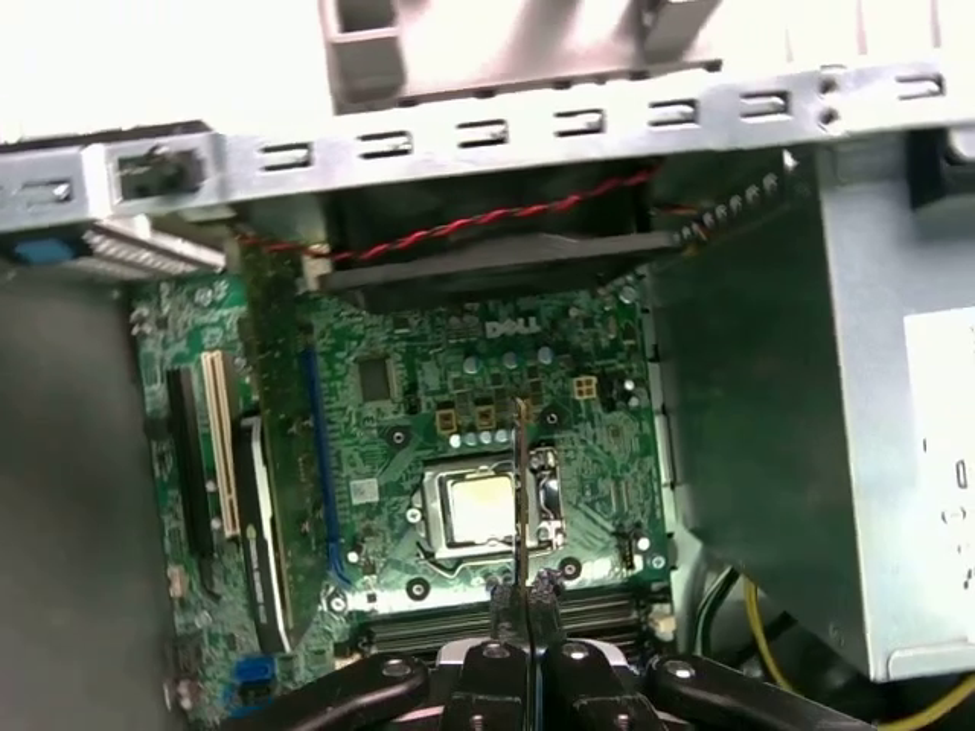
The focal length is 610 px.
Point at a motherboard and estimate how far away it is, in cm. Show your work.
Position in the image: (332, 440)
Opposite edges: (159, 496), (656, 445)
Span in pixels = √((656 − 159)² + (496 − 445)²) = 500 px
True span ≈ 24.3 cm
Depth = focal length × true span ÷ span in pixels = 610 × 24.3 ÷ 500 = 29.6 cm
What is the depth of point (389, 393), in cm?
29.1
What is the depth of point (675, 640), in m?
0.29
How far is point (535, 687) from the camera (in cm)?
11.0
